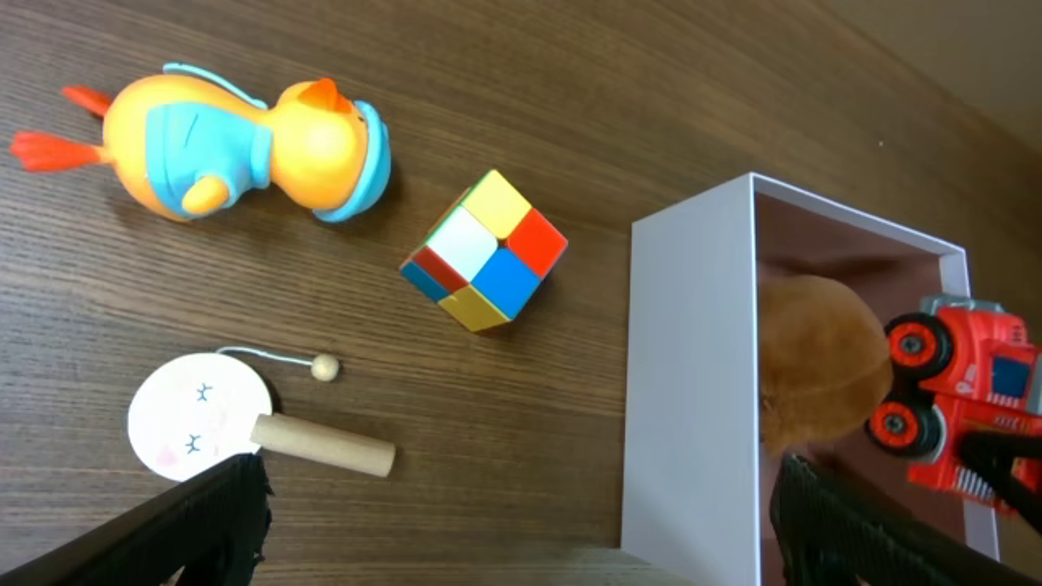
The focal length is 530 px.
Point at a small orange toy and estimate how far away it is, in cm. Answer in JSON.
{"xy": [197, 147], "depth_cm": 18.6}
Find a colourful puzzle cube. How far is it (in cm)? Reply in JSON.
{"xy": [485, 258], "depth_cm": 22.9}
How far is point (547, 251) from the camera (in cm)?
24.3
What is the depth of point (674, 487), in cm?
26.0
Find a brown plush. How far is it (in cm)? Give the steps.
Pixel: (826, 373)
Opposite edges: (823, 278), (827, 439)
Size in pixels = sqrt((827 - 823)^2 + (439 - 278)^2) = 161 px
Actual size: about 8.7 cm
Distance = focal length * actual size / size in pixels = 530 * 8.7 / 161 = 28.6 cm
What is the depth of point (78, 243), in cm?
20.8
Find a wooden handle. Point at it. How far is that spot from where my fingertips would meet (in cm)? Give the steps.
Where the fingertips would meet: at (516, 481), depth: about 9.5 cm
Wooden handle: at (284, 433), depth: about 21.5 cm
Ahead = object depth - fingertip depth = 21.5 - 9.5 = 12.0 cm
Right of the fingertips: about -9.6 cm
Down from the fingertips: about 2.3 cm
Total distance = sqrt(ahead^2 + right^2 + down^2) = sqrt(12.0^2 + (-9.6)^2 + 2.3^2) = 15.5 cm
